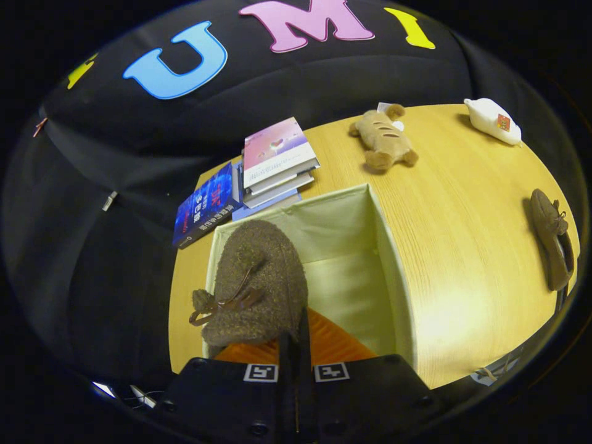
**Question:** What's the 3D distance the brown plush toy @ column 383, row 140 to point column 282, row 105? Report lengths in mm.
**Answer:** Approx. 394 mm.

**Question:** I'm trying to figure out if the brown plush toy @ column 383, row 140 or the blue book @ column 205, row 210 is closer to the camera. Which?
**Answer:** The brown plush toy.

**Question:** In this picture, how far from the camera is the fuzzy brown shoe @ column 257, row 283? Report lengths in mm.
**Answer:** Approx. 130 mm.

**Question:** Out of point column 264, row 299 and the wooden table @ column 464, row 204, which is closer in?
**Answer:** Point column 264, row 299.

